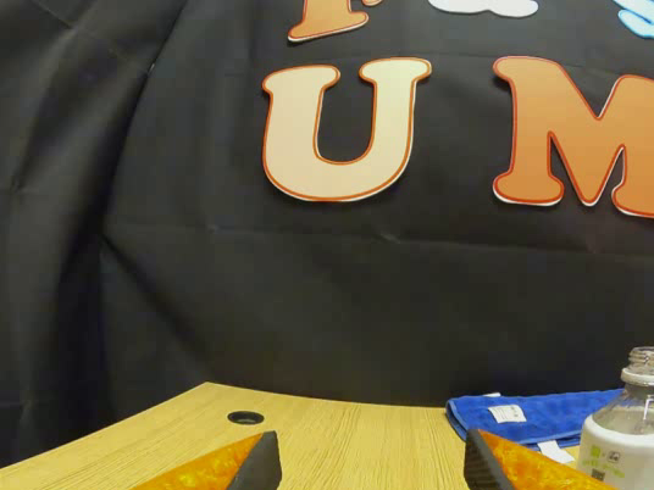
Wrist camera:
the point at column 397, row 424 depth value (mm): 520
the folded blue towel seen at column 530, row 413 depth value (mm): 477
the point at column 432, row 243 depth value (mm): 606
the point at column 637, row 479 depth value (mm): 106
